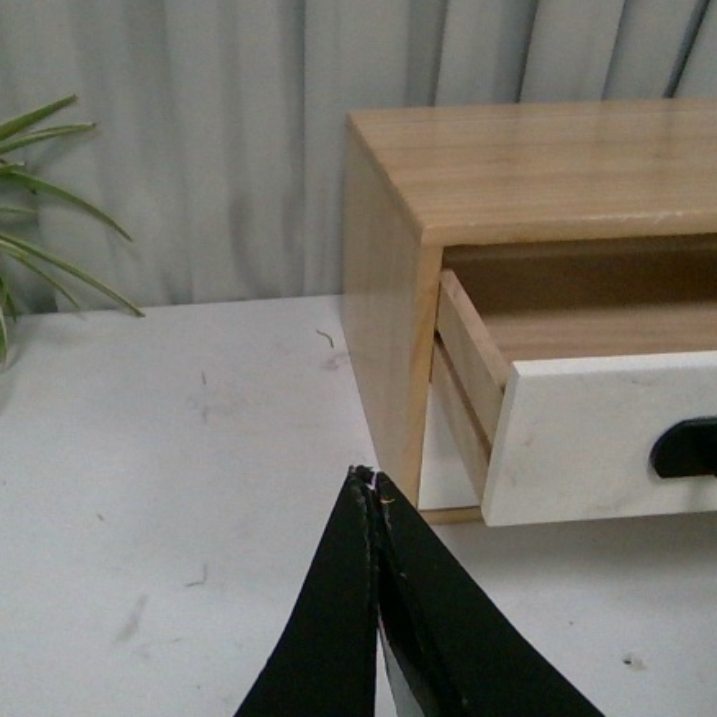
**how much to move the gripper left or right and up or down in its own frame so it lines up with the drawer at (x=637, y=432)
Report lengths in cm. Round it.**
Move 13cm right and 9cm down.

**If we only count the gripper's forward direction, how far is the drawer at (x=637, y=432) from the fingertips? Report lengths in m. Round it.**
Something like 0.13m.

